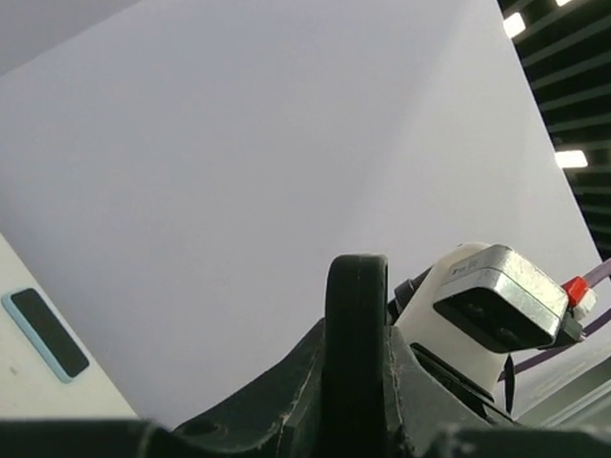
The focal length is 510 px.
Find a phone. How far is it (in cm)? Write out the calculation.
Pixel: (29, 309)
Edges: (15, 291), (78, 375)
Apparent span = √((78 - 15)² + (375 - 291)²) = 105 px
Physical span ≈ 14.9 cm
Depth = focal length · physical span / apparent span = 510 · 14.9 / 105 = 72.4 cm
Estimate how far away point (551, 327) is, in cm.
19.7
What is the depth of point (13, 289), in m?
0.74
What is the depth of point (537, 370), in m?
1.10
